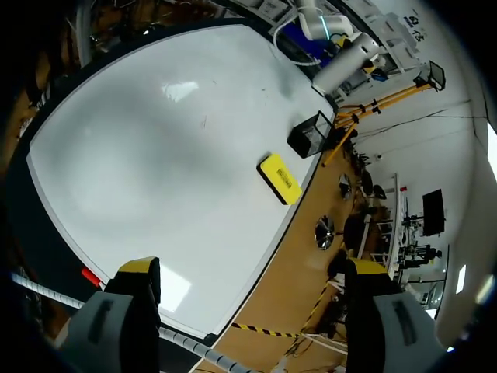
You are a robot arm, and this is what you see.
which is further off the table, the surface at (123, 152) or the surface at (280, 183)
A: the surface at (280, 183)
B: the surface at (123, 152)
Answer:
A
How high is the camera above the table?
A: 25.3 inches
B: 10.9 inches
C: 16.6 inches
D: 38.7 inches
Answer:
B
